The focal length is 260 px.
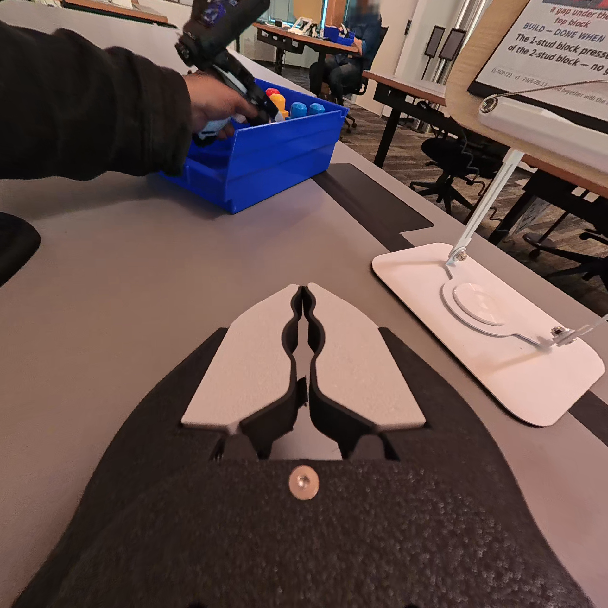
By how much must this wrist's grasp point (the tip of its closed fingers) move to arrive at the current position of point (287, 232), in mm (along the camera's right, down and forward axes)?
(-22, -85, 192)

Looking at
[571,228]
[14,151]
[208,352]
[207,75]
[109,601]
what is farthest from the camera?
[571,228]

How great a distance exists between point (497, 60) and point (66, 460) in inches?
16.78

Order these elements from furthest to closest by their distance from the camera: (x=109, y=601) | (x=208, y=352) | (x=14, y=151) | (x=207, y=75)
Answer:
(x=207, y=75) > (x=14, y=151) > (x=208, y=352) > (x=109, y=601)

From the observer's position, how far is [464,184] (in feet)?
9.181

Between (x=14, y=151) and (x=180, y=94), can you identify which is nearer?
(x=14, y=151)

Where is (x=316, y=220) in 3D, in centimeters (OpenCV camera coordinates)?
(1.8, -12.2, 37.2)

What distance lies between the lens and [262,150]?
12.19 inches

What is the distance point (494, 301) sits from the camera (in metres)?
0.292

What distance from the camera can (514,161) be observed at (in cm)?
24.2

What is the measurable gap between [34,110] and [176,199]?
0.148m

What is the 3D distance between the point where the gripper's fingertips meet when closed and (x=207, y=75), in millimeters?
356

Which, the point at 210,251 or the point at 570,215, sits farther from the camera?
the point at 570,215

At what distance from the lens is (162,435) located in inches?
2.41

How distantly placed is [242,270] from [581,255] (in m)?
2.359

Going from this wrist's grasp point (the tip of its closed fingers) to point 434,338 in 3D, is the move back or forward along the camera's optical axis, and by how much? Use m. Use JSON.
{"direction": "forward", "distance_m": 0.110}

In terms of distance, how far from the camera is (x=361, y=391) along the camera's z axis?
0.072 meters

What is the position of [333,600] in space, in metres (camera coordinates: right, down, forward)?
(0.004, 0.043, 0.037)

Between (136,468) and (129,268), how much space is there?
0.245m

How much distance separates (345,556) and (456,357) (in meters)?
0.245

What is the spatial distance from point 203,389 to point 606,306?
2528 mm

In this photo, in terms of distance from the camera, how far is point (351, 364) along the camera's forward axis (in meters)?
0.081

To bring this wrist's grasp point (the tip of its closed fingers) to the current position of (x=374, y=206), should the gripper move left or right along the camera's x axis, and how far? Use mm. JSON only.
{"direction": "right", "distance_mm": 119}

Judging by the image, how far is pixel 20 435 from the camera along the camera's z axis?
5.83 inches

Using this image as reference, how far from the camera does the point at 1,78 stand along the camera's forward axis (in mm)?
188

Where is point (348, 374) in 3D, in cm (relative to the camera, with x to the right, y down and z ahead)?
(1.4, 2.1, 7.7)

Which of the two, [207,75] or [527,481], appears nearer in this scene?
[527,481]
